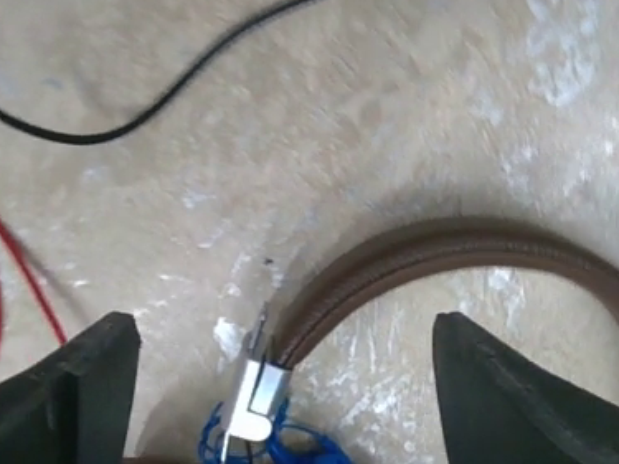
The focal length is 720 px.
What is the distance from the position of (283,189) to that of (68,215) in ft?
0.253

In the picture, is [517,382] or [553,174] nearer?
[517,382]

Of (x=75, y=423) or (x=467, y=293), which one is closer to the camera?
(x=75, y=423)

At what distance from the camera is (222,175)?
0.245 meters

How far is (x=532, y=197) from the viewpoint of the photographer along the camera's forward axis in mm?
240

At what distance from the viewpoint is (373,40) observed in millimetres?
232

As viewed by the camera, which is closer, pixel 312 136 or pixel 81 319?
pixel 312 136

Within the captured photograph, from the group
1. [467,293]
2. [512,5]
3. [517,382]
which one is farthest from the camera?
[467,293]

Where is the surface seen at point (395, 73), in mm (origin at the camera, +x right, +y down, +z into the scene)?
(27, -51, 234)

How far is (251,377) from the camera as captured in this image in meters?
0.217

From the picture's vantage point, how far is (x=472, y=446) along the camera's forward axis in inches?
4.64

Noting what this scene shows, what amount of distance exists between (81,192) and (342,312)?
0.100 m

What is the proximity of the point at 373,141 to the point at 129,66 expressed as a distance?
0.085 meters

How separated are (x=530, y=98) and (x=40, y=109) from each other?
0.163m

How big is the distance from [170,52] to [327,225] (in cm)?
7.8

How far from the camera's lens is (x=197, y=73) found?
23.8 centimetres

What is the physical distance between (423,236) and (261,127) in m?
0.065

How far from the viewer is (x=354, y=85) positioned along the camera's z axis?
236 mm

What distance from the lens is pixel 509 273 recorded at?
0.246m

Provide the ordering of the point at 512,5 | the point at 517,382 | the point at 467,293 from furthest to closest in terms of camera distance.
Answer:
the point at 467,293
the point at 512,5
the point at 517,382

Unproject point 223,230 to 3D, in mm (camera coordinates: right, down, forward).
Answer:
(-30, 0, 249)

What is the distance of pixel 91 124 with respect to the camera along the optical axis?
0.802ft

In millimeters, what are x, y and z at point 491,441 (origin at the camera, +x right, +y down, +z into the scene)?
(27, 32, 108)
